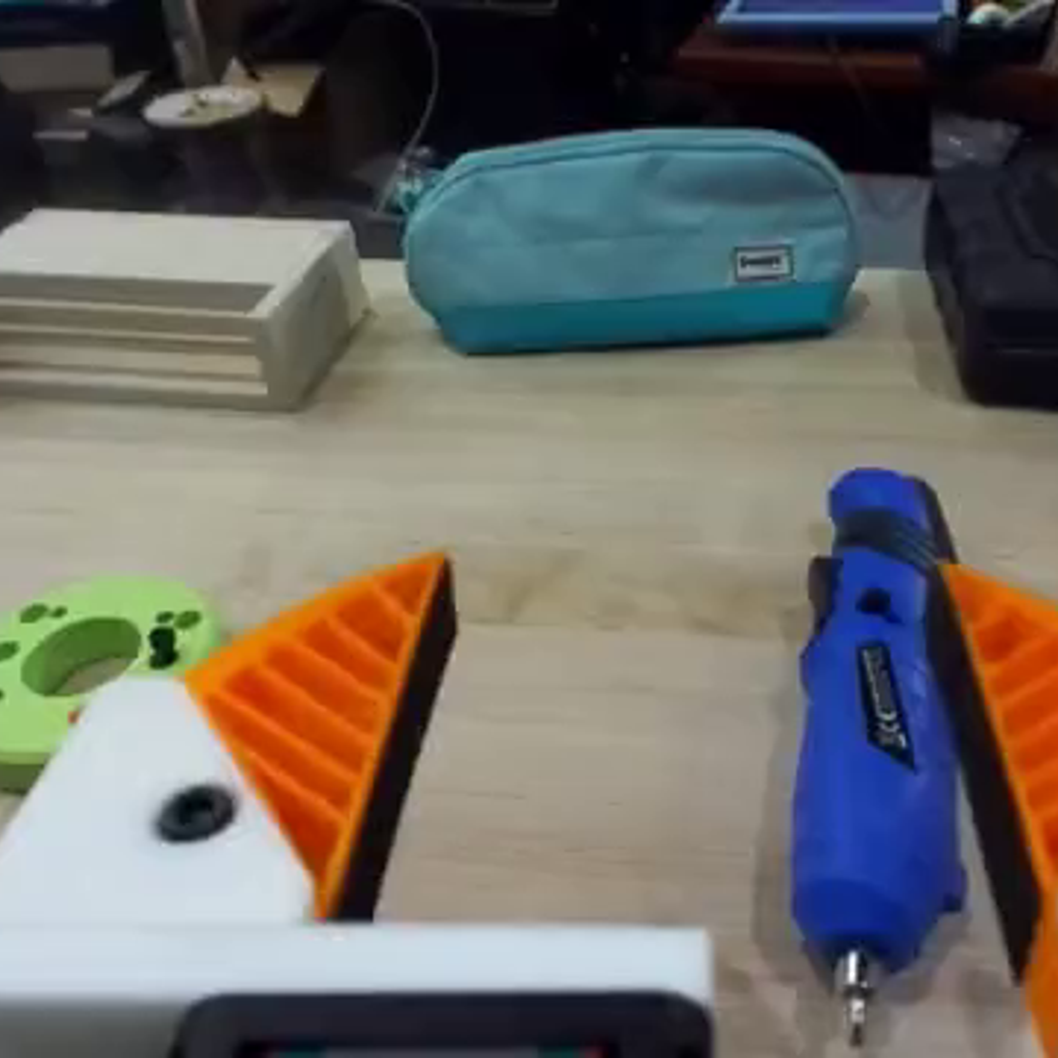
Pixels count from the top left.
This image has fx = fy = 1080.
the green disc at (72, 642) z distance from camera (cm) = 38.5
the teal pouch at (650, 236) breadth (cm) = 10.5
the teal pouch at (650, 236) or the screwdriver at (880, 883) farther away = teal pouch
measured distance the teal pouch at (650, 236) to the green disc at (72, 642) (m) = 0.324
